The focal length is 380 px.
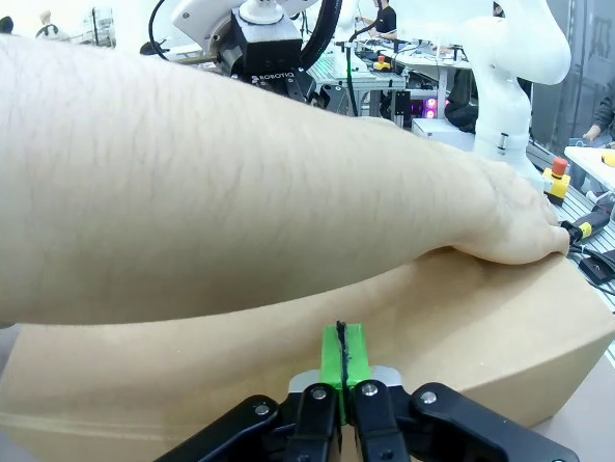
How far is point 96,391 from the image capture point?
144 mm

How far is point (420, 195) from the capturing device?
0.151 metres

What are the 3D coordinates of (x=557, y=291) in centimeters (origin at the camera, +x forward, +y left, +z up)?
(19.0, -15.1, -3.6)

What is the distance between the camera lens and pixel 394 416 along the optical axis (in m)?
0.088

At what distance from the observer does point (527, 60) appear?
51.4 cm

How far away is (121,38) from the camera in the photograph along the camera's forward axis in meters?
3.014

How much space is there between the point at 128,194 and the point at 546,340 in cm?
19.6

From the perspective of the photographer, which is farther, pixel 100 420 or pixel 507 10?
pixel 507 10

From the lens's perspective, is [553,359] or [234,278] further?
[553,359]

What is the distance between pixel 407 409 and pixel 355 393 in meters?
0.016

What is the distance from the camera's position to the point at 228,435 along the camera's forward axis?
8.4 cm

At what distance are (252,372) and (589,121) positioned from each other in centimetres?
379.1

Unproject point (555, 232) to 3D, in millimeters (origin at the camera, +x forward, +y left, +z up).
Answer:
(216, -168, 0)

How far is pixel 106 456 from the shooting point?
137mm

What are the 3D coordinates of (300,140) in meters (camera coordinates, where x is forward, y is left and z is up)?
(0.123, 0.002, 0.030)

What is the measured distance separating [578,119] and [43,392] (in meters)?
3.917

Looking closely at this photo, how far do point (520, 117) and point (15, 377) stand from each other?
2.560ft

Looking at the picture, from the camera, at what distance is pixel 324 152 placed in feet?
0.416

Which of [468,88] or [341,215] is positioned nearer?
[341,215]

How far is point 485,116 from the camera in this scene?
649 mm

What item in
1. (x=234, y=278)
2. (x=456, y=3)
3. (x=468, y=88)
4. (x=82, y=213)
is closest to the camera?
(x=82, y=213)

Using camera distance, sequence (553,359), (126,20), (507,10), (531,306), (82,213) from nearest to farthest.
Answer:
(82,213) < (553,359) < (531,306) < (507,10) < (126,20)

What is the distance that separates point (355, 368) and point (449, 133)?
205.1 centimetres
